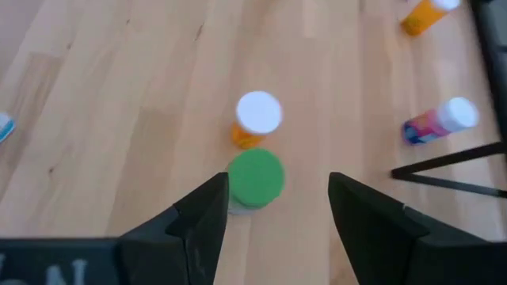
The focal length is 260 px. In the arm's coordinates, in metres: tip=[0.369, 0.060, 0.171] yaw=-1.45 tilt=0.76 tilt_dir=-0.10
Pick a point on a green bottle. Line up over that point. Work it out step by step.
Green bottle: at (255, 180)
Going straight down, the gripper lands at: (243, 208)
Gap right in the image: about 0.008 m
Gap up in the image: about 0.020 m
Image right, in the arm's axes = (cos(yaw), sin(yaw)) = (cos(-1.45), sin(-1.45)) = (0.121, -0.993)
Image up, in the arm's axes = (-sin(yaw), cos(yaw)) = (0.993, 0.121)
Move = gap right * image right + gap up * image up = 0.008 * (0.121, -0.993) + 0.020 * (0.993, 0.121) = (0.021, -0.006) m
New position = tip + move = (0.369, 0.060) + (0.021, -0.006) = (0.390, 0.054) m
Length of the move = sqrt(0.021^2 + (-0.006)^2) = 0.022 m
Lined up before moving (within 0.02 m)? 0.022 >= 0.02, so no
